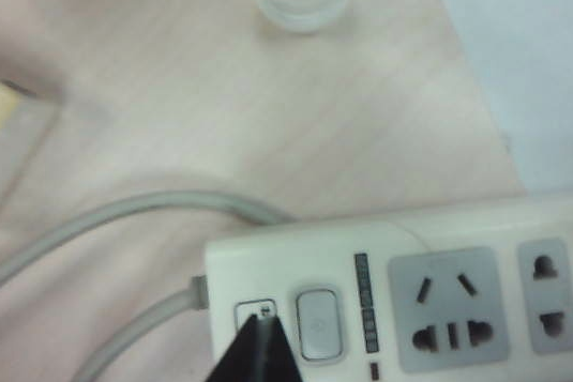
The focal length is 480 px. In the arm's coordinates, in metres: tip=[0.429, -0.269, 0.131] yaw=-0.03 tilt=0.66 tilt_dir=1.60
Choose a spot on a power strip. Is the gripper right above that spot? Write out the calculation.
Power strip: pixel (441, 290)
Spot straight below the gripper: (287, 280)
Error right in the image ≈ 0.048 m
Error up in the image ≈ -0.002 m
Image right, in the arm's axes = (cos(yaw), sin(yaw)) = (cos(-0.03), sin(-0.03)) = (1.000, -0.030)
Image up, in the arm's axes = (-sin(yaw), cos(yaw)) = (0.030, 1.000)
Move = error right × image right + error up × image up = 0.048 × (1.000, -0.030) + (-0.002) × (0.030, 1.000) = (0.048, -0.003) m
Target = tip + move = (0.429, -0.269) + (0.048, -0.003) = (0.477, -0.272) m
Distance to move = √(0.048² + (-0.003)²) = 0.048 m
Lined up (within 0.02 m)? 0.048 ≥ 0.02, so no
